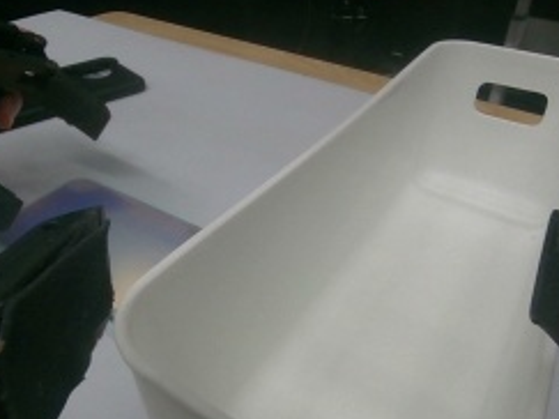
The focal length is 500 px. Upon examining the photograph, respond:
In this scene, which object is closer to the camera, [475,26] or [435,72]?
[435,72]

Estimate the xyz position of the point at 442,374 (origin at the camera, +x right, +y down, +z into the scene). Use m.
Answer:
(0.073, 0.073, 0.224)

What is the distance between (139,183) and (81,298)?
27.0 cm

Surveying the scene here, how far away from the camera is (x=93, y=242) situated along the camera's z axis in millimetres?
85

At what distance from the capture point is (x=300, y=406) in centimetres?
21.0

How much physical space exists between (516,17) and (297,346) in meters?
1.61

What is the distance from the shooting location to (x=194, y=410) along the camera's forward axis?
4.13 inches

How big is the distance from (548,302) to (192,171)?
0.29 m

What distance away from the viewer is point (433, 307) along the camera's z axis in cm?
25.4

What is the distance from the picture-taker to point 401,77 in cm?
25.4

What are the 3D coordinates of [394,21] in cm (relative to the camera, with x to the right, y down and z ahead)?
(49.5, -80.9, 215.3)

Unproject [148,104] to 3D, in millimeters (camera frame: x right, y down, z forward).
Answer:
(-116, -93, 440)

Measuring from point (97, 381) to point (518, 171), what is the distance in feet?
0.89

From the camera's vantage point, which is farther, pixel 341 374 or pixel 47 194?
pixel 47 194

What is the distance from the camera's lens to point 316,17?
1.60 m

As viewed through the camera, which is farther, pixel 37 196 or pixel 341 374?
pixel 37 196

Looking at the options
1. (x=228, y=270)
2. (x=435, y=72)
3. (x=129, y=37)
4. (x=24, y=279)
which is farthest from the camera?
(x=129, y=37)

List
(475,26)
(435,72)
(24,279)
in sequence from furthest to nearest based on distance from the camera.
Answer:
(475,26) → (435,72) → (24,279)

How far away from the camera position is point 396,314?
0.25 metres

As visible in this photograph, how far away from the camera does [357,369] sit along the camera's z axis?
22.5 cm

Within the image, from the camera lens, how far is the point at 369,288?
26.4cm

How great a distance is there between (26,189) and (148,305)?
242mm
